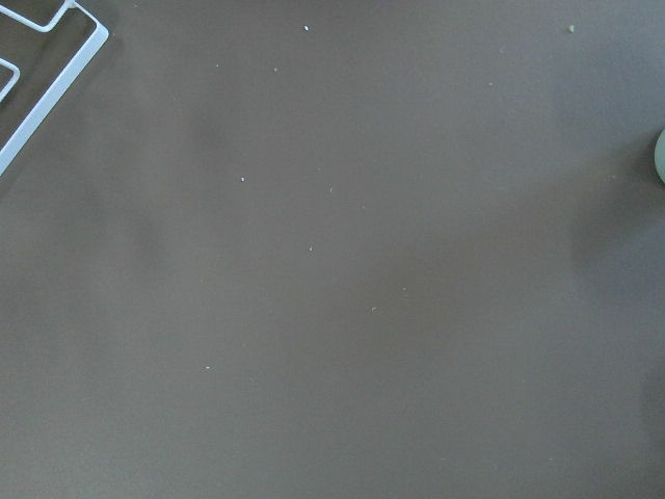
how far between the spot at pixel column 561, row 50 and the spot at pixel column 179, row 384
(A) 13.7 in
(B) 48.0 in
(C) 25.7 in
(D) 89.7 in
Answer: (A) 13.7 in
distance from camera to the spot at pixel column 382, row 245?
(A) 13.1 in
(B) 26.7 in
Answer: (A) 13.1 in
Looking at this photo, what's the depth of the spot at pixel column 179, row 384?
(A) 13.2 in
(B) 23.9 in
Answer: (A) 13.2 in
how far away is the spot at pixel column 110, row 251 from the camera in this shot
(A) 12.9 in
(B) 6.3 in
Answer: (A) 12.9 in
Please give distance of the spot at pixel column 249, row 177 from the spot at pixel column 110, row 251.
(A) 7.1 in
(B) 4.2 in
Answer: (B) 4.2 in
